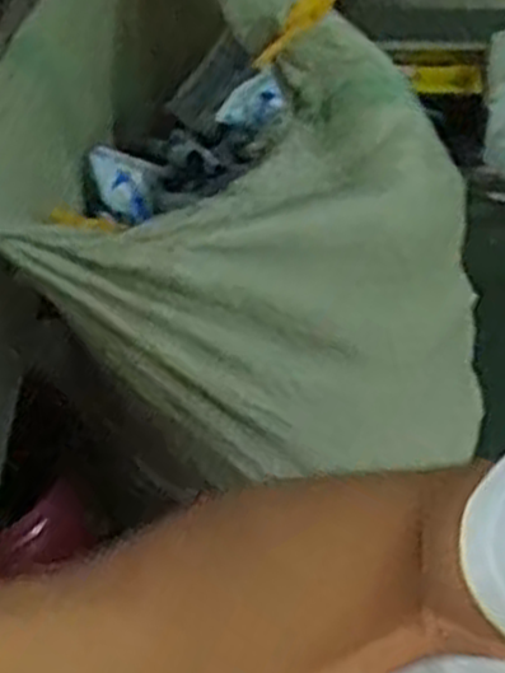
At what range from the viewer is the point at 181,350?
31.24 inches

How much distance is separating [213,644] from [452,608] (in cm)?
10.1

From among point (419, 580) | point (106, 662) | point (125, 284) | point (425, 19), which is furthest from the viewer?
point (425, 19)

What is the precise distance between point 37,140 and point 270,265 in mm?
220

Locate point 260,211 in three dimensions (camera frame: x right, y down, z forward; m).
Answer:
(0.006, -0.102, 0.831)

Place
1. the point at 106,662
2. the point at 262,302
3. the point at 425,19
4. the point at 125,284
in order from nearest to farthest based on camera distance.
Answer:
the point at 106,662
the point at 125,284
the point at 262,302
the point at 425,19

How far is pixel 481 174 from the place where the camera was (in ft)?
5.717

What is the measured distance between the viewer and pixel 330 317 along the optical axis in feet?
2.998

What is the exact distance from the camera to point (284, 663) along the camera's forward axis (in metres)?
0.392

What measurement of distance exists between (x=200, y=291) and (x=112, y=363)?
0.290 feet

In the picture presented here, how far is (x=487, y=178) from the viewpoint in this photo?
1.747m

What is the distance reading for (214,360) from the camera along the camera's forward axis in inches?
32.51

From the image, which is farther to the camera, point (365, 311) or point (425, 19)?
point (425, 19)

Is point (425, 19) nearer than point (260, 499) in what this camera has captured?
No

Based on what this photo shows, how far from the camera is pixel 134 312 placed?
0.745m

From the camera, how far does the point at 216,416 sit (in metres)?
0.866

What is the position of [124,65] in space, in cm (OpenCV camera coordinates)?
(-14.5, -30.6, 113.3)

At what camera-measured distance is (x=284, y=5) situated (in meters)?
1.020

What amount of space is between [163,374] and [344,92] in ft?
1.272

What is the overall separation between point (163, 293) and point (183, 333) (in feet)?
0.150

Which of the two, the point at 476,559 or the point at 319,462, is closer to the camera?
the point at 476,559

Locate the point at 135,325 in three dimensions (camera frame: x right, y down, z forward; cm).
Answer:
(-8.8, -0.9, 75.2)
